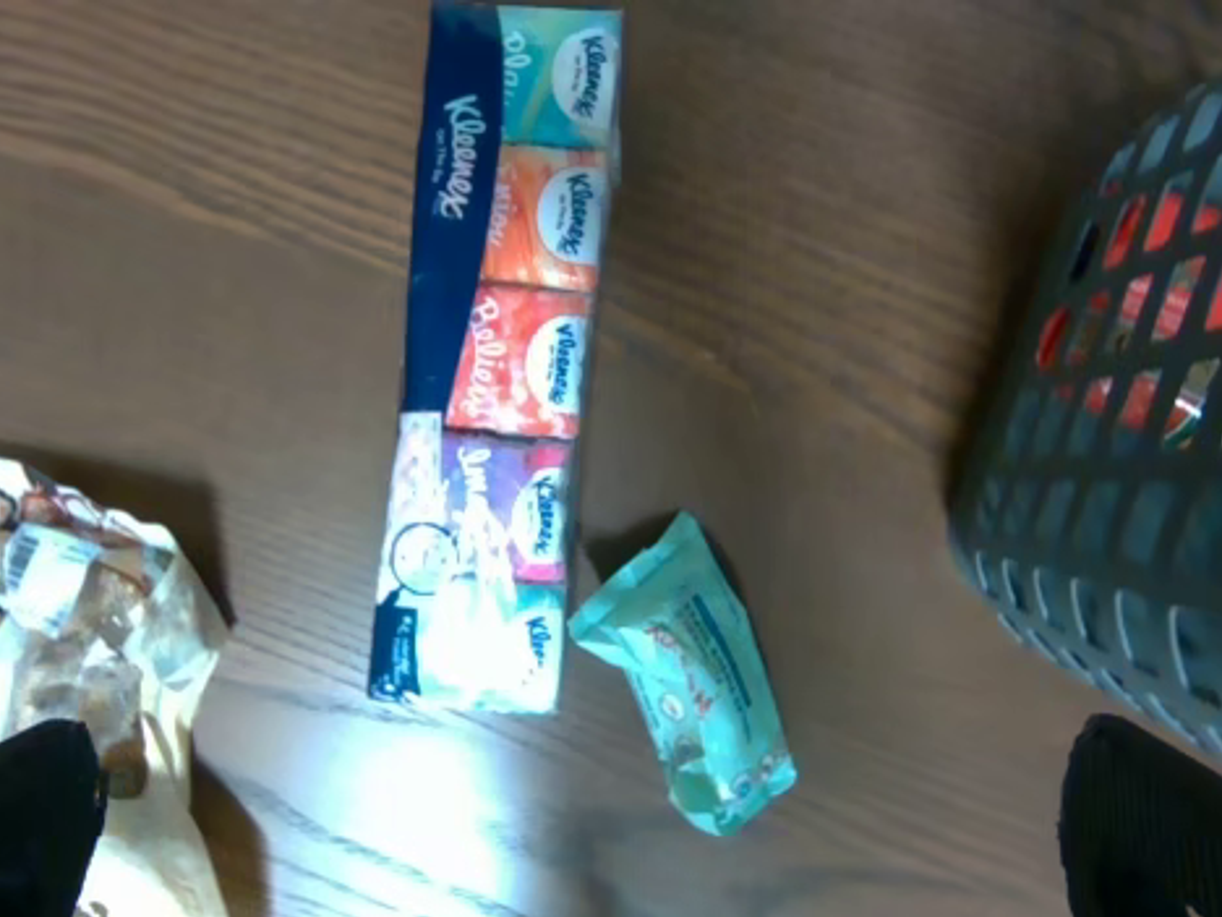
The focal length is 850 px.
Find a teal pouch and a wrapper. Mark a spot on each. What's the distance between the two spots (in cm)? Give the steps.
Teal pouch: pixel (661, 623), depth ≈ 32.9 cm
Wrapper: pixel (87, 636), depth ≈ 34.4 cm
Difference across the image ≈ 23.1 cm
Depth difference = 34.4 - 32.9 = 1.5 cm
Total distance = sqrt(difference across the image^2 + depth difference^2) = sqrt(23.1^2 + 1.5^2) = 23.1 cm
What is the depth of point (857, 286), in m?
0.377
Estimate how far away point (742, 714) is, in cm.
33.7
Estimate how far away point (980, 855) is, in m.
0.385
